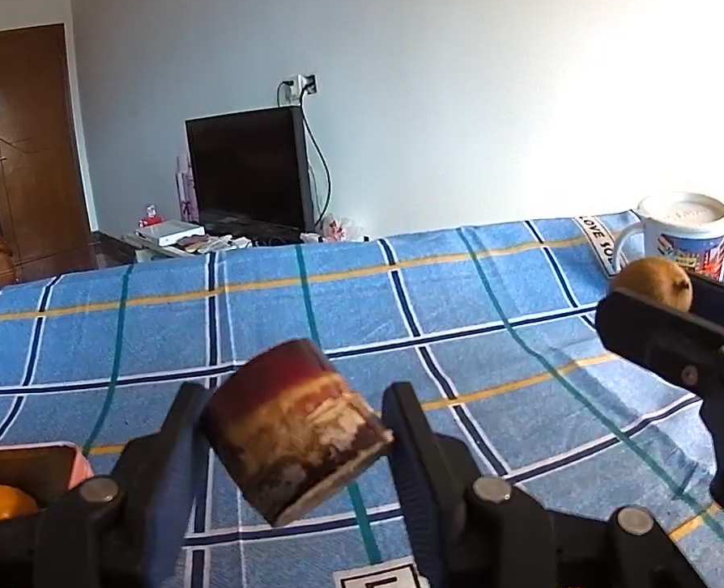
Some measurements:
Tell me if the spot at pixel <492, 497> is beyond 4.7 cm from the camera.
Yes.
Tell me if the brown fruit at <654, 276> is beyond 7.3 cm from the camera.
Yes.
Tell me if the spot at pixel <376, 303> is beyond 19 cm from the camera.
Yes.
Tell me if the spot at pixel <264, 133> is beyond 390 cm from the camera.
No.
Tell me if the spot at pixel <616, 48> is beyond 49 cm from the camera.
Yes.
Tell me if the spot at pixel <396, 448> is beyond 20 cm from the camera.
No.
